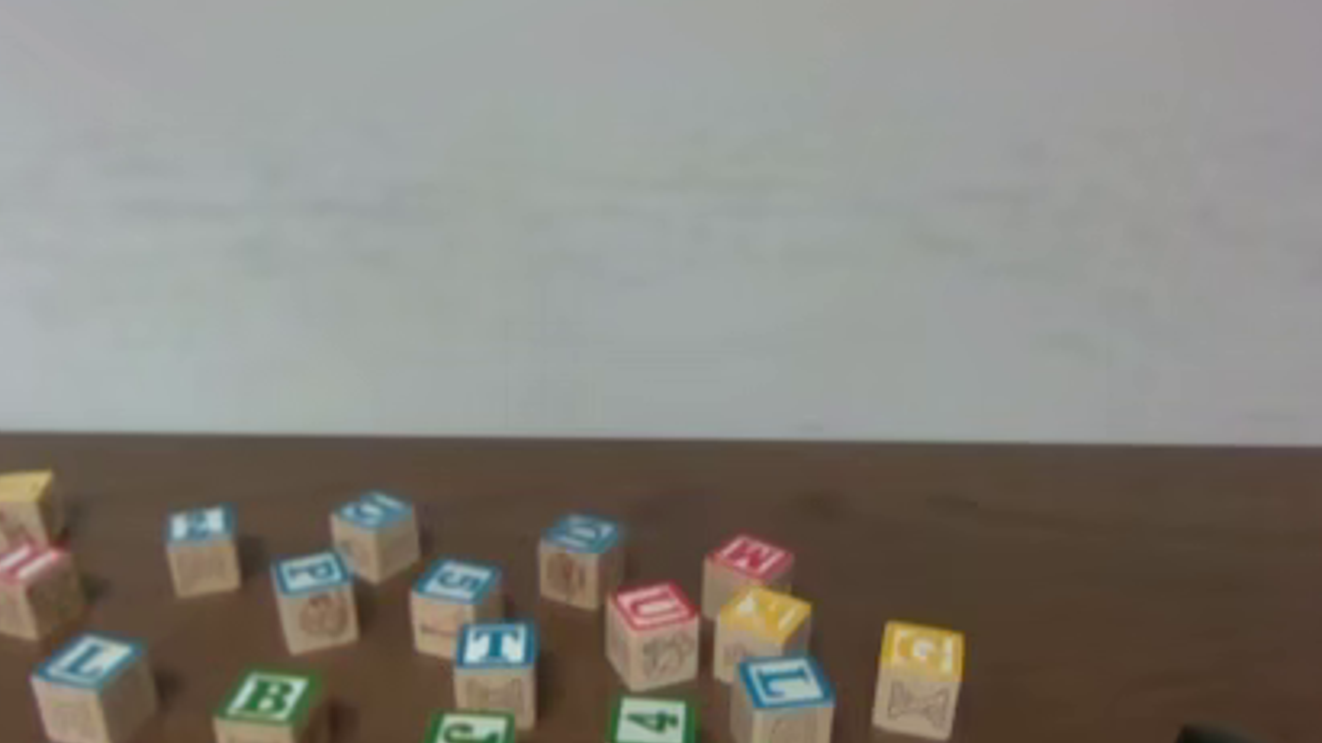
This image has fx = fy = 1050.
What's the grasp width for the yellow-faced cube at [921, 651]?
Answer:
2.9 cm
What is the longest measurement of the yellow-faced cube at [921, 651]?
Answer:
4.2 cm
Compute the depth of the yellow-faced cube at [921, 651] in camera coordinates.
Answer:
40.2 cm
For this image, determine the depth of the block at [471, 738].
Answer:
35.6 cm
